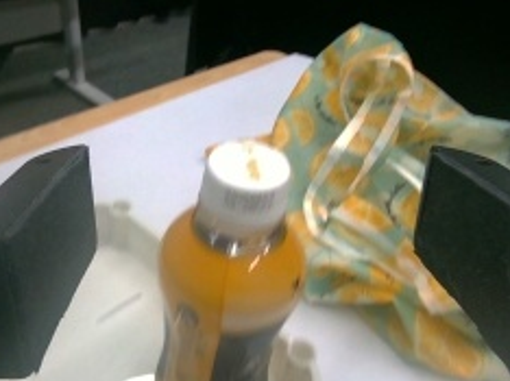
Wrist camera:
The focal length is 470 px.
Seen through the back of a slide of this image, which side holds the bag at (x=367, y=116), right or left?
Left.
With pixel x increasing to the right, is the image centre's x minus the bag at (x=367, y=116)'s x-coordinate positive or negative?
Negative.
